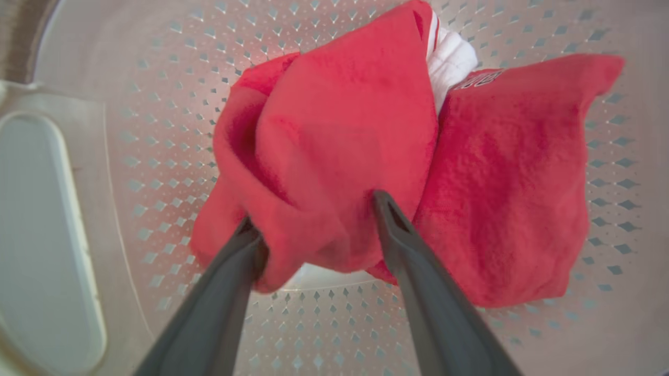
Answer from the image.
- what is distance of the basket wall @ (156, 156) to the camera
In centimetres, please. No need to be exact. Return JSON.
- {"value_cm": 16}
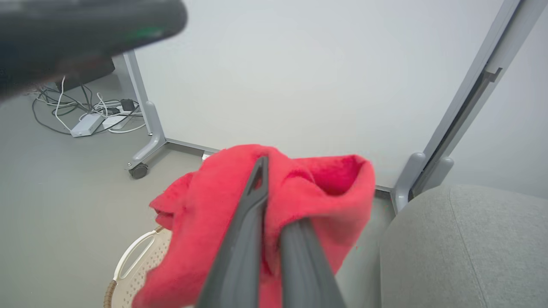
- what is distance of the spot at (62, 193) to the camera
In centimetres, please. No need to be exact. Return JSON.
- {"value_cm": 72}
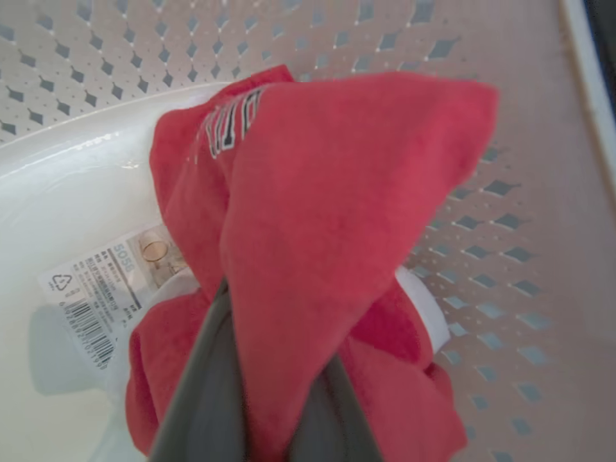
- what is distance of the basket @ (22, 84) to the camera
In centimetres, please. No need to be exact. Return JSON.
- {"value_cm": 10}
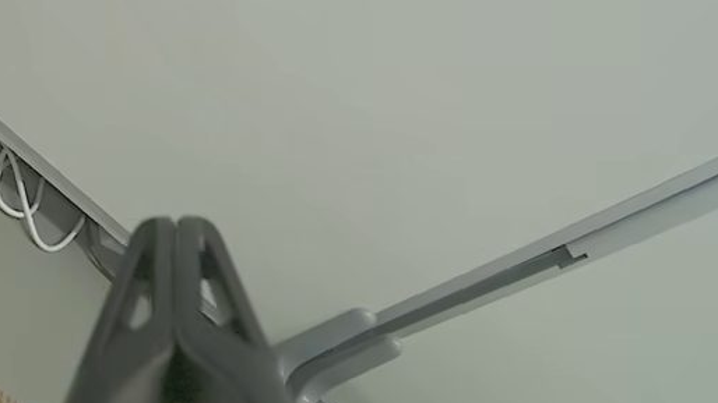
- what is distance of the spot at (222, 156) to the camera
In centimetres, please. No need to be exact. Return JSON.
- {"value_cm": 75}
